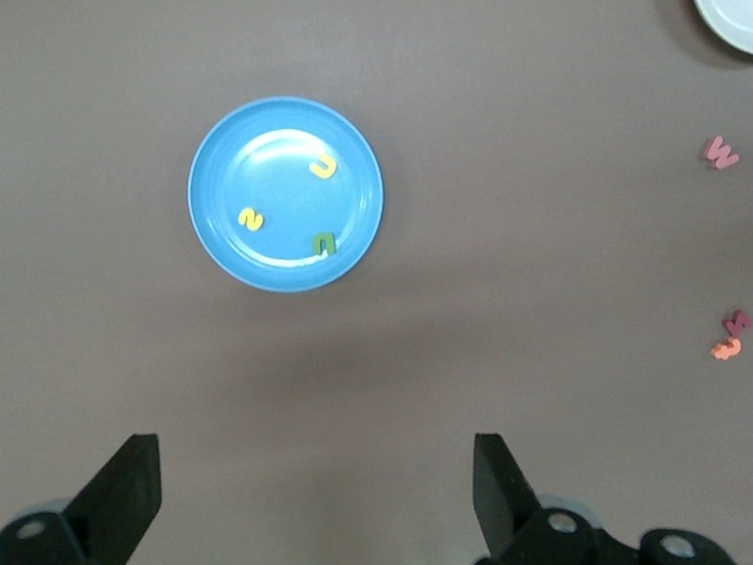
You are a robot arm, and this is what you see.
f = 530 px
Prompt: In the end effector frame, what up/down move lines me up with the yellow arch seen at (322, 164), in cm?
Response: 11.0 up

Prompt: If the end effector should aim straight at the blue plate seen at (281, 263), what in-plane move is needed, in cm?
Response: 6.5 to the left; 0.7 up

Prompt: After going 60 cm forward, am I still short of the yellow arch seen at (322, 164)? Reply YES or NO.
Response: NO

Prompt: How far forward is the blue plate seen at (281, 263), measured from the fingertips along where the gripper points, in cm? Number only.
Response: 40.2

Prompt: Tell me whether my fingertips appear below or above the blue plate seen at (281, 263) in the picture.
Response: below

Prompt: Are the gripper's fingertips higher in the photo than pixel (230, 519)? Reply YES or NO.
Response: YES

